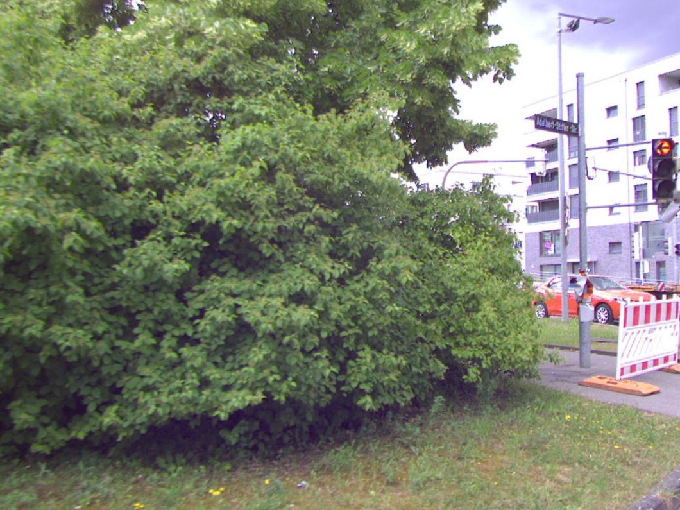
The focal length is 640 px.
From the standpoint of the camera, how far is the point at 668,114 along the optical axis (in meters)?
52.8

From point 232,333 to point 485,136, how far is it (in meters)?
8.17

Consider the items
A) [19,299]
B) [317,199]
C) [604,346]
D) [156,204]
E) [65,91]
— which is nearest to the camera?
[19,299]

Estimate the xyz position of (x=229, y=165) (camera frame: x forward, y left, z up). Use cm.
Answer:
(500, 87, 68)

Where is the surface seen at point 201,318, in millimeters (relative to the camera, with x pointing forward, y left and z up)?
(4426, 964, -426)

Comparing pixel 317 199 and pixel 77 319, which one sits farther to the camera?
pixel 317 199

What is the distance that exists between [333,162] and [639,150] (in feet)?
187

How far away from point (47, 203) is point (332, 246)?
2.31m

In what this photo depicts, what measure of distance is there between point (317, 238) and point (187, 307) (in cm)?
148

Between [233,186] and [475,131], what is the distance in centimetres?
770

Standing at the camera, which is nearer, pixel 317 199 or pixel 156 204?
pixel 156 204

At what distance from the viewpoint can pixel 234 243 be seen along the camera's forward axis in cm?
508

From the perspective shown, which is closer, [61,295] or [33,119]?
[61,295]

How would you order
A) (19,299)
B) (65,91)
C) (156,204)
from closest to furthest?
(19,299)
(156,204)
(65,91)

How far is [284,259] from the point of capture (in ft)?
17.0

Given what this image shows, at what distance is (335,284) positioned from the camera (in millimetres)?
5530

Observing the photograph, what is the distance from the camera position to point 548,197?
63912 mm

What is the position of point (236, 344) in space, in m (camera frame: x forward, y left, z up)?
(4.79, 0.78, -0.65)

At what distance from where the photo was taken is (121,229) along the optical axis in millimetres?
5698

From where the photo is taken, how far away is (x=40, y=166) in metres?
4.19

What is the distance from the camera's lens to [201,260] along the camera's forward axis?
5.59 metres

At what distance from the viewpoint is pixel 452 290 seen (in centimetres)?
650

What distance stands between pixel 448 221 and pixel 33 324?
16.2 feet
